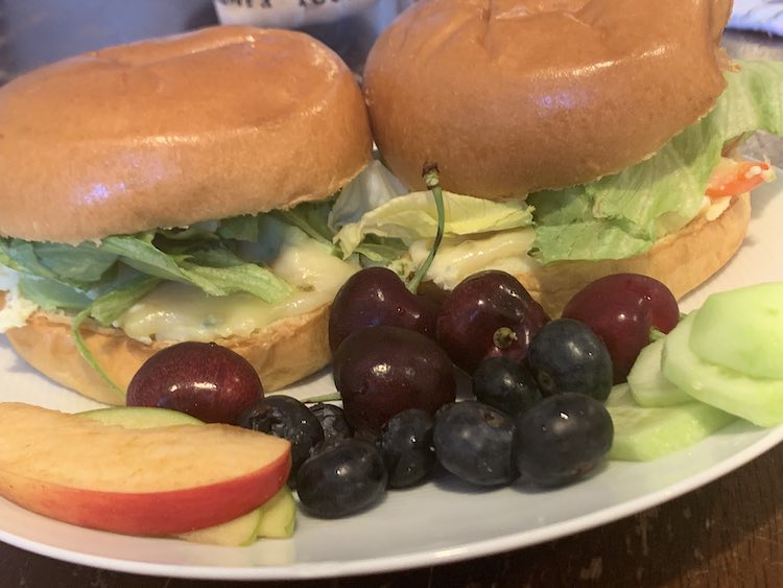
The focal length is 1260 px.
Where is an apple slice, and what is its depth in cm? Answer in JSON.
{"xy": [140, 417], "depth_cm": 25.0}
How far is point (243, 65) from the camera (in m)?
0.297
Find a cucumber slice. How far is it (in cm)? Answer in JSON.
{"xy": [658, 426], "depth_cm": 23.3}
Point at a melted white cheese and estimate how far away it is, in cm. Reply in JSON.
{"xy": [238, 308], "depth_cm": 29.5}
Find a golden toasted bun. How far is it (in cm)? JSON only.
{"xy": [657, 263], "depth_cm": 30.0}
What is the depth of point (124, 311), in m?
0.295
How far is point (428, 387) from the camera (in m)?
0.255
